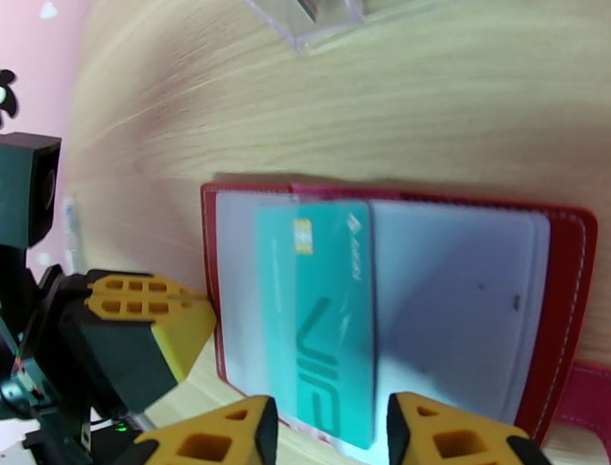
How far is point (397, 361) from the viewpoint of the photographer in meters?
0.10

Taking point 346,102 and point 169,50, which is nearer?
point 346,102

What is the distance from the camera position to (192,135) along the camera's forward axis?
0.18 meters

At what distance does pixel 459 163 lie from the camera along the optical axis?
0.09 metres

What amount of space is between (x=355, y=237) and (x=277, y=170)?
0.160 ft

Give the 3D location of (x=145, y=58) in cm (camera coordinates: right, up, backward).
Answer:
(-12.2, 12.9, -22.6)

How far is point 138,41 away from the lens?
23.8 centimetres

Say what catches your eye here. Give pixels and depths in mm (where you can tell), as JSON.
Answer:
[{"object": "teal-blue credit card", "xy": [317, 322], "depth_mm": 122}, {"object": "clear rack", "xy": [317, 21]}, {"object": "card holder", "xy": [568, 304], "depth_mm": 71}]

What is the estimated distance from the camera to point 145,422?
313 millimetres

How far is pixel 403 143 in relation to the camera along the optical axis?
10.5 cm

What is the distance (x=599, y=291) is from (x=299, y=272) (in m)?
0.10

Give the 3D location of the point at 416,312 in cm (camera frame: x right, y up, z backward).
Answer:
(3.1, -2.3, -9.8)

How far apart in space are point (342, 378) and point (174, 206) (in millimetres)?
138

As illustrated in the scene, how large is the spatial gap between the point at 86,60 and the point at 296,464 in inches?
20.18

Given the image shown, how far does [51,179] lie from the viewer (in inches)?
5.18

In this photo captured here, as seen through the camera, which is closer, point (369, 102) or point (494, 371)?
point (494, 371)

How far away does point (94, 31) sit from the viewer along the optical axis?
1.188ft

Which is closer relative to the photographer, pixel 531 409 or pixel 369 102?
pixel 531 409
